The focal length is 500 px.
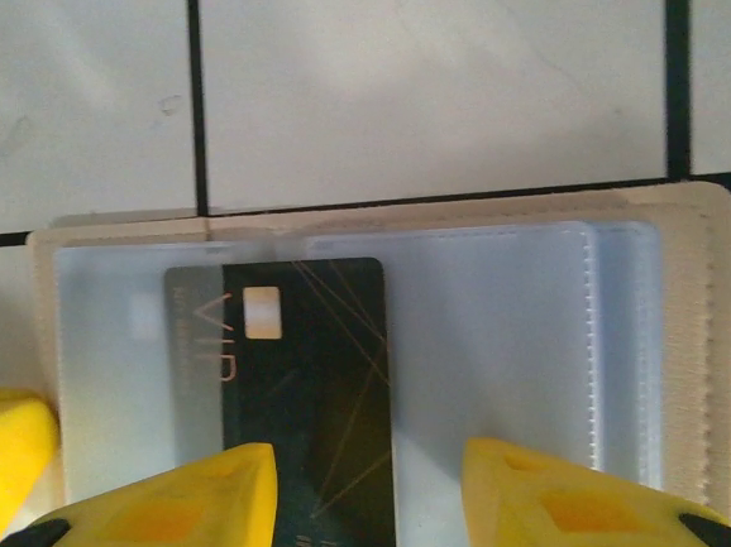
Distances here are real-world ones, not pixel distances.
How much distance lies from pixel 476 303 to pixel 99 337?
0.094m

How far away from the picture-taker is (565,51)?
0.091 meters

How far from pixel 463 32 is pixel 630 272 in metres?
0.055

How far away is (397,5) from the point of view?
10.2 cm

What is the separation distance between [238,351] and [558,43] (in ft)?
0.286

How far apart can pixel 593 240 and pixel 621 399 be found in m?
0.028

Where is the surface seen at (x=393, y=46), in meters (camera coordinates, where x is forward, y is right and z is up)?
(0.103, 0.006, 0.046)

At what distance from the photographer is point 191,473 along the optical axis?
0.077m

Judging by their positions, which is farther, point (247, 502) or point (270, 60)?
point (270, 60)

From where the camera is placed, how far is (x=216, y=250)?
0.360 feet

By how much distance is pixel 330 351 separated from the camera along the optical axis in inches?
3.92

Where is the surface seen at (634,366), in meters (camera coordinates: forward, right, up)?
(0.086, 0.046, -0.016)

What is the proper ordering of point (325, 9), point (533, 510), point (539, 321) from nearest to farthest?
point (533, 510), point (539, 321), point (325, 9)

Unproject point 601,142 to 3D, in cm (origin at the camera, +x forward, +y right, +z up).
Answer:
(9.0, 4.2, 2.3)

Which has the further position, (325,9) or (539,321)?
(325,9)

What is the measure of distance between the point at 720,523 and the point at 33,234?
16.7 cm

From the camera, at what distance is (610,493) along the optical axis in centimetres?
6.9

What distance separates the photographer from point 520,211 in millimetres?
93

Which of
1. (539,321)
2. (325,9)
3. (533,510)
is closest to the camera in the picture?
(533,510)

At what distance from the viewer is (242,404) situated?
10.8cm

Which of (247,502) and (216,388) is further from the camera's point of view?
(216,388)

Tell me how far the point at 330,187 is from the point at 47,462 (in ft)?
0.355

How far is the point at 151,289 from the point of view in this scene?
117mm
